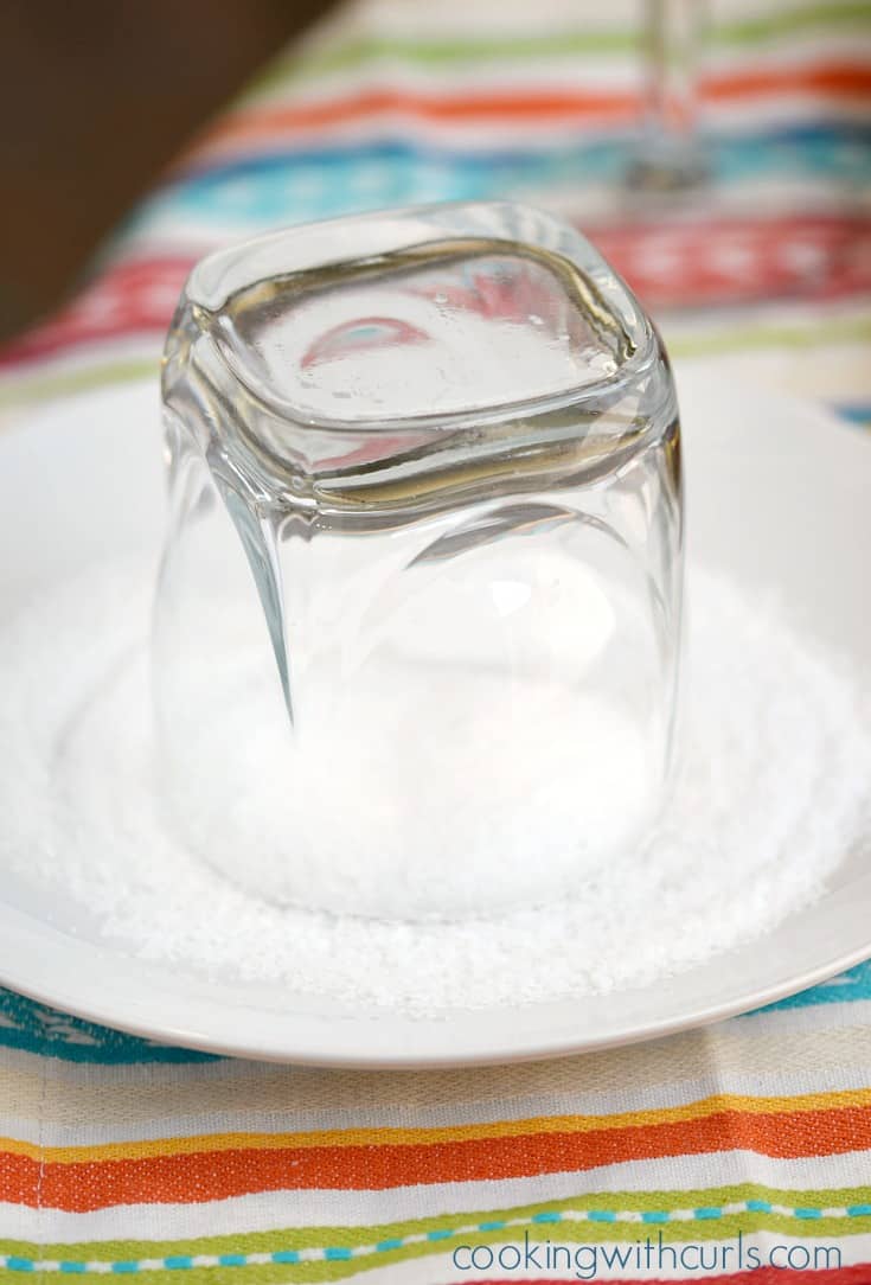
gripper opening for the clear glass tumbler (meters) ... 0.082
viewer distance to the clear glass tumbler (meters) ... 0.368
